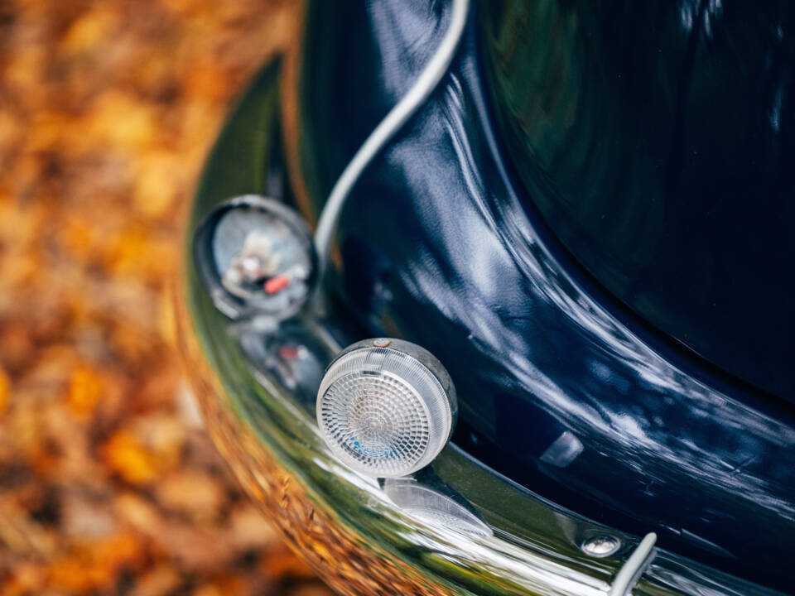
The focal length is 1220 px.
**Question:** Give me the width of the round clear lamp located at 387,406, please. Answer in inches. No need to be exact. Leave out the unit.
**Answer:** 3

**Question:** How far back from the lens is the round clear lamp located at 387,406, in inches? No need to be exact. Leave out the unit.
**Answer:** 25

